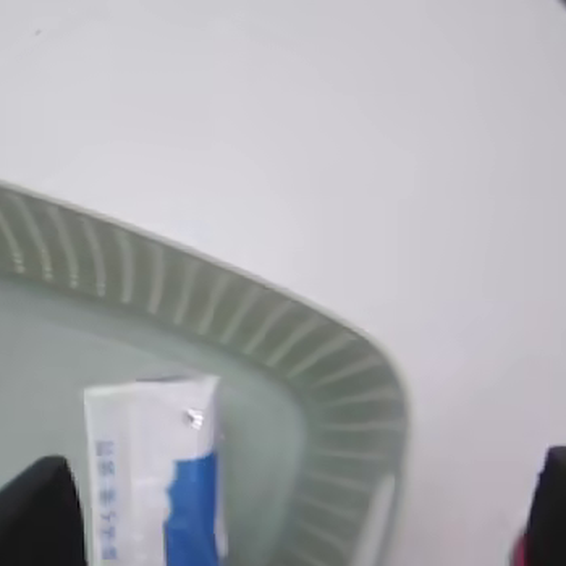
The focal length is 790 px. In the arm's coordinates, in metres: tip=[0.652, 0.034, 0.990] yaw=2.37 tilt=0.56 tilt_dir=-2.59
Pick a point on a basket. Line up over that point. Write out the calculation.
Basket: pixel (333, 413)
Going straight down, the gripper lands at: (223, 467)
Gap right in the picture ≈ 0.044 m
Gap up in the picture ≈ 0.022 m
Picture right, in the arm's axes = (cos(yaw), sin(yaw)) = (cos(2.37), sin(2.37)) = (-0.717, 0.697)
Picture up, in the arm's axes = (-sin(yaw), cos(yaw)) = (-0.697, -0.717)
Move = gap right × picture right + gap up × picture up = 0.044 × (-0.717, 0.697) + 0.022 × (-0.697, -0.717) = (-0.047, 0.015) m
New position = tip + move = (0.652, 0.034) + (-0.047, 0.015) = (0.605, 0.049) m
Length of the move = √((-0.047)² + 0.015²) = 0.049 m
Lined up before moving (within 0.02 m)? 0.049 ≥ 0.02, so no
